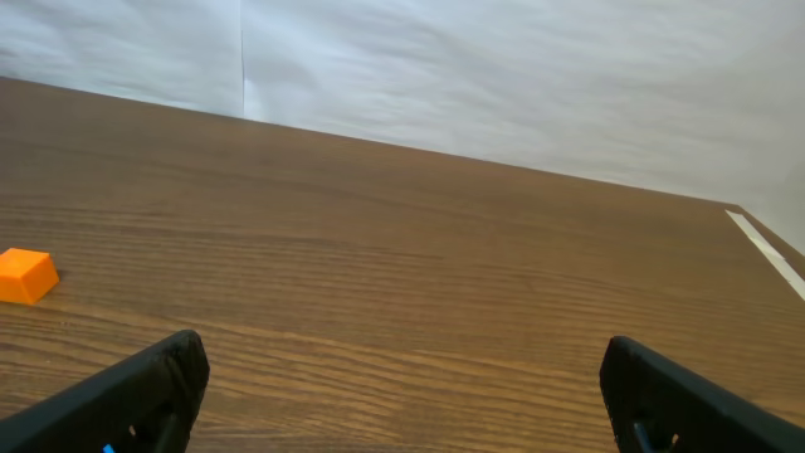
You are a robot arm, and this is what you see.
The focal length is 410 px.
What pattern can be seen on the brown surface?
It has streaky wood grain running across it in lighter and darker brown lines.
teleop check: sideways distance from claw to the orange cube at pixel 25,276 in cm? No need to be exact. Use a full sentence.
Measured sideways from the fingers, the position of the orange cube at pixel 25,276 is 26 centimeters to the left.
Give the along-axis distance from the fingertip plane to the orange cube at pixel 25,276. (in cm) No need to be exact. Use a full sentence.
Ignoring sideways offset, the orange cube at pixel 25,276 is ahead of the fingertips along the gripper's pointing direction by 13 centimeters.
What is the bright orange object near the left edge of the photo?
A cube-shaped block
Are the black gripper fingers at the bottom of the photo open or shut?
Open
